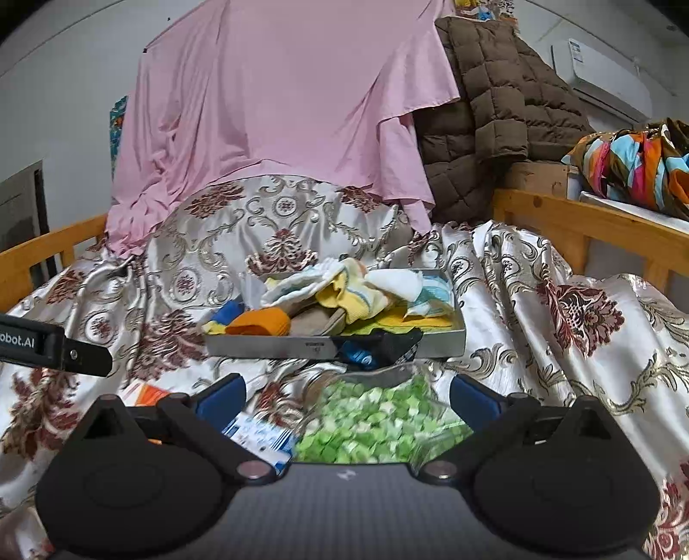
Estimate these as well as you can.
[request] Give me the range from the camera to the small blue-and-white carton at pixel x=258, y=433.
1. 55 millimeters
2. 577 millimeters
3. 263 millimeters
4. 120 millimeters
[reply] 3
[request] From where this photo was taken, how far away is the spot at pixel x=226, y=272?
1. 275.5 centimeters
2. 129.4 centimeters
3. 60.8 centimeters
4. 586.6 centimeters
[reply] 3
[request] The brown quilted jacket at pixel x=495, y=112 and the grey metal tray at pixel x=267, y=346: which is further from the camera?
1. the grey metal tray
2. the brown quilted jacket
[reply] 2
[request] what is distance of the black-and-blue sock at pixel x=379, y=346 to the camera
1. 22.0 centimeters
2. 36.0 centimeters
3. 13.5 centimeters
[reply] 2
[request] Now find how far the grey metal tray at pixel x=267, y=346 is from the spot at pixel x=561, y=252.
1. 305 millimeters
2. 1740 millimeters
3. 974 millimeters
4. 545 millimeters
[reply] 4
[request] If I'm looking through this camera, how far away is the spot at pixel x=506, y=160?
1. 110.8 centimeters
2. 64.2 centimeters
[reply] 2
